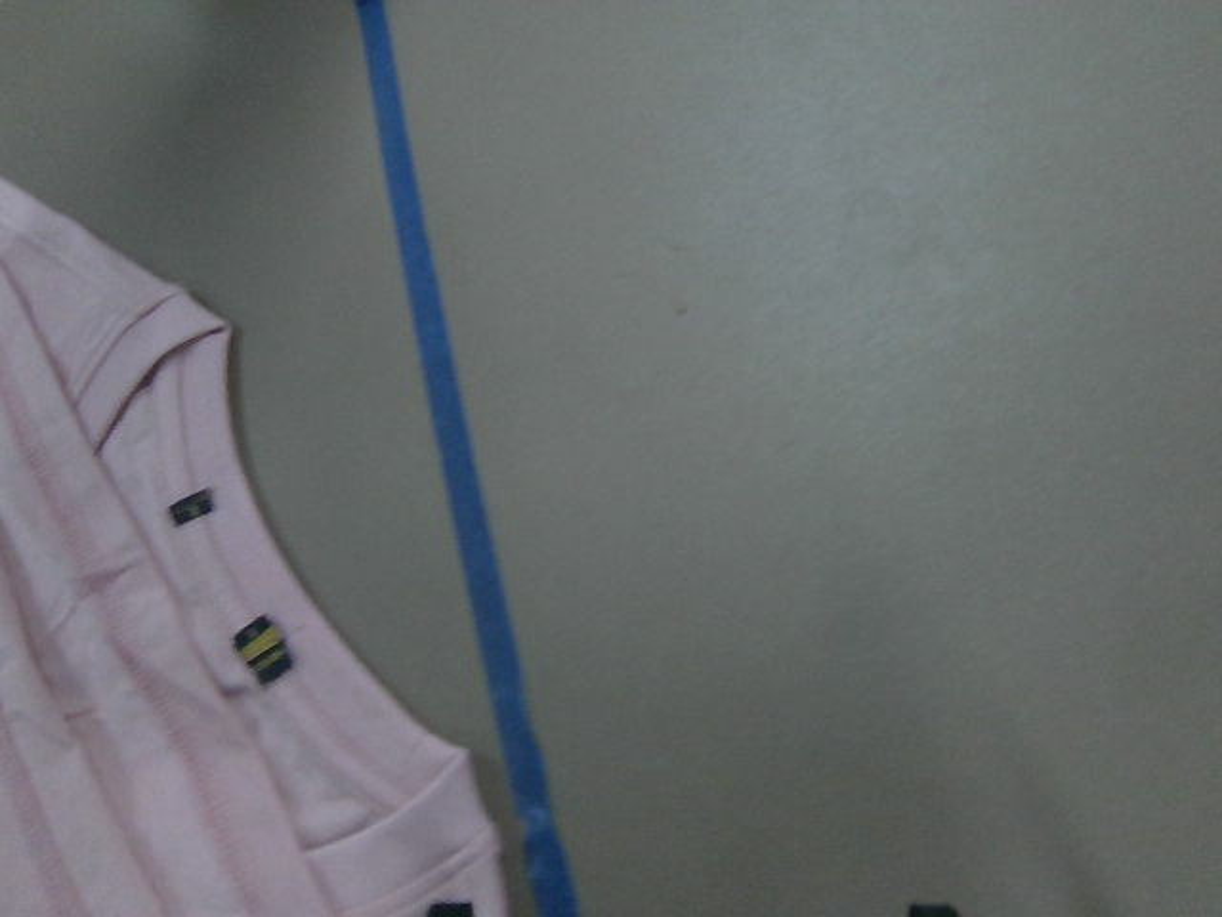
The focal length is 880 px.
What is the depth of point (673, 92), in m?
0.282
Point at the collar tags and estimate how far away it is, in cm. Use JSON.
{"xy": [258, 652], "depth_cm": 24.4}
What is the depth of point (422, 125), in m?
0.294
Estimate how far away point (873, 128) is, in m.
0.265
